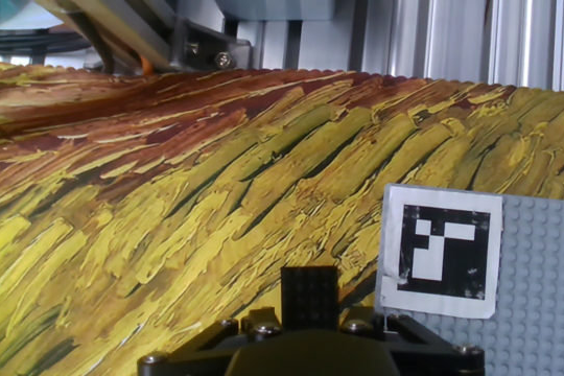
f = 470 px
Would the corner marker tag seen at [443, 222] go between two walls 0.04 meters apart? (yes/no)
no
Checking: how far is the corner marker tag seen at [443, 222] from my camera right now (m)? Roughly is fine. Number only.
0.27
